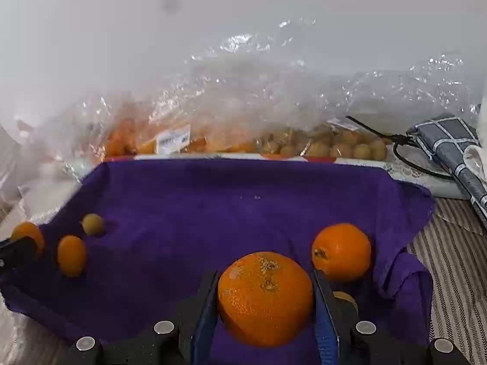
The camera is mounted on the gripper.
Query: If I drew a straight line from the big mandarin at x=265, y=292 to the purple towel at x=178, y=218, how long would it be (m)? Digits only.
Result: 0.179
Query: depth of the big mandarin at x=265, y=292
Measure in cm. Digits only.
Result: 9.4
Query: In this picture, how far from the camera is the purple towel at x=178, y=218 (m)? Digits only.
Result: 0.252
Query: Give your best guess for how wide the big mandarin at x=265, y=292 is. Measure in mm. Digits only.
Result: 37
